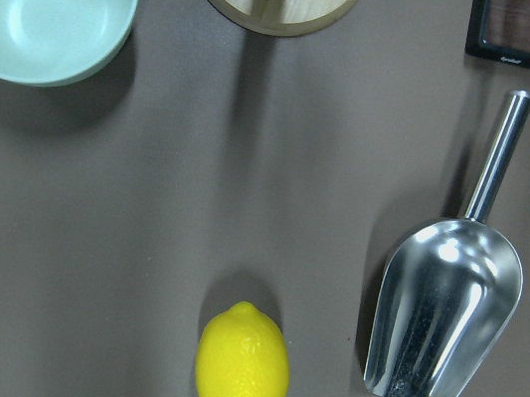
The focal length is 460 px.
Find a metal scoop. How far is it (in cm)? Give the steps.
Location: (452, 279)
Edges: (426, 227), (520, 289)
Apparent size = √((520 - 426)² + (289 - 227)²) = 113 px
Physical size ≈ 7.9 cm
Depth = focal length × physical size / apparent size = 460 × 7.9 / 113 = 32.2 cm
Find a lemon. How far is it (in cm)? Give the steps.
Location: (242, 372)
Edges: (195, 372), (288, 372)
Apparent size = 288 - 195 = 93 px
Physical size ≈ 6.2 cm
Depth = focal length × physical size / apparent size = 460 × 6.2 / 93 = 30.7 cm
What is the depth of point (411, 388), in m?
0.344
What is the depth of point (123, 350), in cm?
34.8
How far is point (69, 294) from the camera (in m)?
0.347
